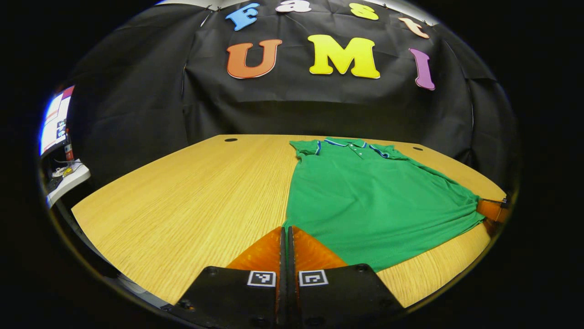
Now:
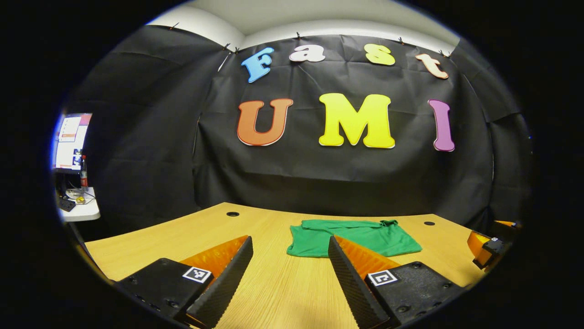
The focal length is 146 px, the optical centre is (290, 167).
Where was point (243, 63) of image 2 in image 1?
[228, 16]
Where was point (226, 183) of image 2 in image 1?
[219, 118]
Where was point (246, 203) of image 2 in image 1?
[240, 132]
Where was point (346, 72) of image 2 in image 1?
[333, 21]
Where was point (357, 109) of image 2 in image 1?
[343, 47]
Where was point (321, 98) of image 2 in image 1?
[309, 38]
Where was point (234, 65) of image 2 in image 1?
[217, 19]
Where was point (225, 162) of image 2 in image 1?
[216, 98]
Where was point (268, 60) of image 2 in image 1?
[254, 12]
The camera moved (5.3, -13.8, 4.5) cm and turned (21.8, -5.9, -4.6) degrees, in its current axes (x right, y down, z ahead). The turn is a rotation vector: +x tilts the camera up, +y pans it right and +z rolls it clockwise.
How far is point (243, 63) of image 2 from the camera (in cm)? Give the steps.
In image 1: (228, 16)
Lens distortion: too large to triangulate
Depth by eye: about 71.8 cm
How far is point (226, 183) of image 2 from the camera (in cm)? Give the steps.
In image 1: (219, 118)
Lens distortion: too large to triangulate
Depth by eye: about 70.4 cm
